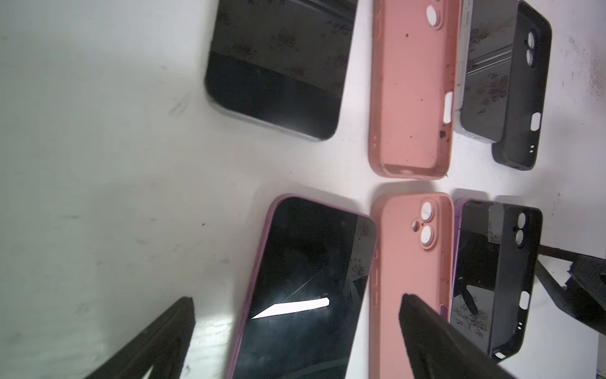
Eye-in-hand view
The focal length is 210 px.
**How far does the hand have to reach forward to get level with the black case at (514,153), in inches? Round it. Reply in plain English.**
In the gripper's forward direction, the gap from the tips to the black case at (514,153) measures 6 inches.

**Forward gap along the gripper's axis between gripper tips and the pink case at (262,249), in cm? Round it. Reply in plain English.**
The forward distance from the fingertips along the tool axis to the pink case at (262,249) is 2 centimeters.

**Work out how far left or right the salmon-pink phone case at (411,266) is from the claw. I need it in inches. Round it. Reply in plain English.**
The sideways correction needed to align the end effector with the salmon-pink phone case at (411,266) is 3 inches to the right.

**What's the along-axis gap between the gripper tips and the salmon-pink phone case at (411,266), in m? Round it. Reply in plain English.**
The fingertips would draw even with the salmon-pink phone case at (411,266) after a forward move of 0.06 meters.

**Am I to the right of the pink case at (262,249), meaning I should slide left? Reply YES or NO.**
YES.

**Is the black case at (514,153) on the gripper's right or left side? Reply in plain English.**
To bring the tool in line with the black case at (514,153), nudge it right.

